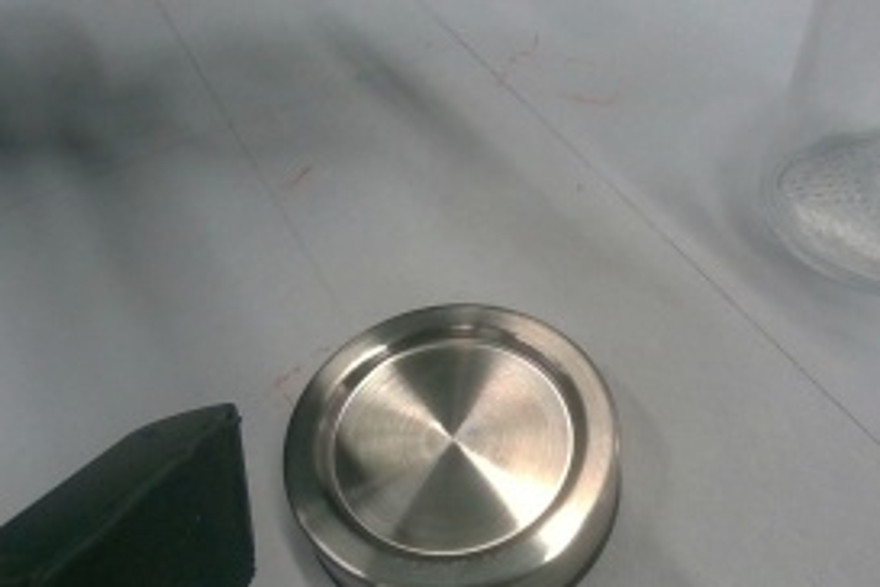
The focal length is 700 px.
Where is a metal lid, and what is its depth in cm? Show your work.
Location: (449, 462)
Edge pixels: (285, 466), (617, 466)
Apparent span = 617 − 285 = 332 px
Actual span ≈ 6.9 cm
Depth = focal length × actual span ÷ apparent span = 700 × 6.9 ÷ 332 = 14.5 cm
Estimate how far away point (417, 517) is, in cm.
14.0
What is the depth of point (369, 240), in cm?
21.0
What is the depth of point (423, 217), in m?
0.214
